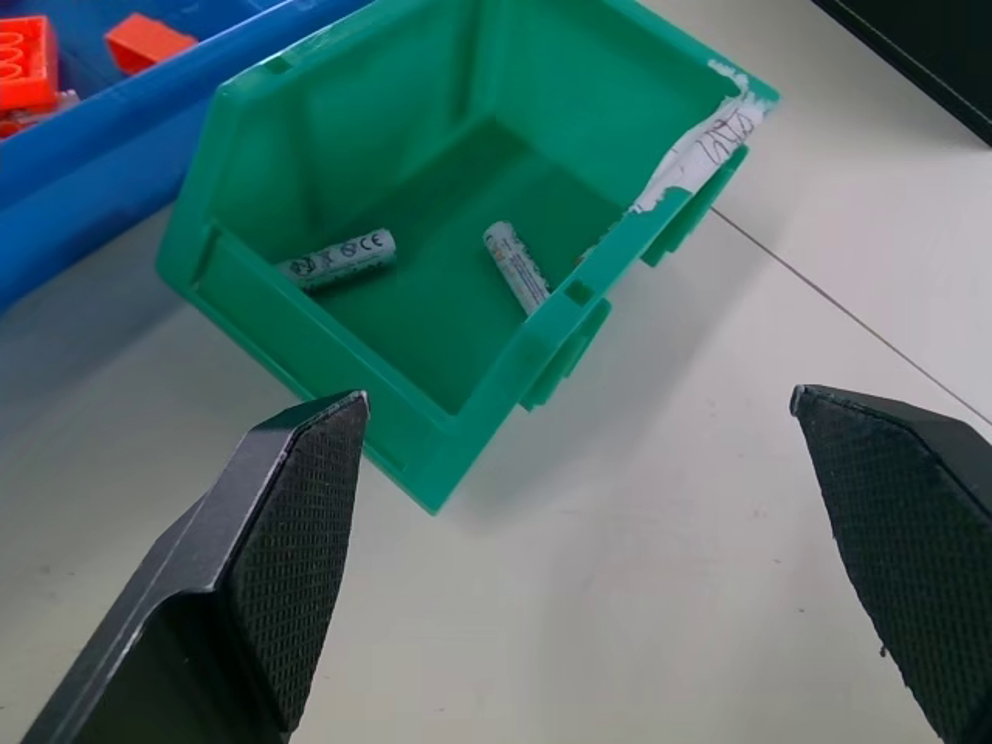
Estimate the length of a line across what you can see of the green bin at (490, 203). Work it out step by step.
True size ~ 13.7 cm
Edges: (302, 39), (610, 308)
Size in the image = sqrt((610 - 302)**2 + (308 - 39)**2) = 409 px
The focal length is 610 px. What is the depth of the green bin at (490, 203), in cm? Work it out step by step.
Depth = focal length * true size / size in the image = 610 * 13.7 / 409 = 20.4 cm
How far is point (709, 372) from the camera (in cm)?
26.8
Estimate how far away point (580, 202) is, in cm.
29.9
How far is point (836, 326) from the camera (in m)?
0.299
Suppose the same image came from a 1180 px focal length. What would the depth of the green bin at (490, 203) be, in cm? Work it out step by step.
Depth = focal length * true size / size in the image = 1180 * 13.7 / 409 = 39.5 cm
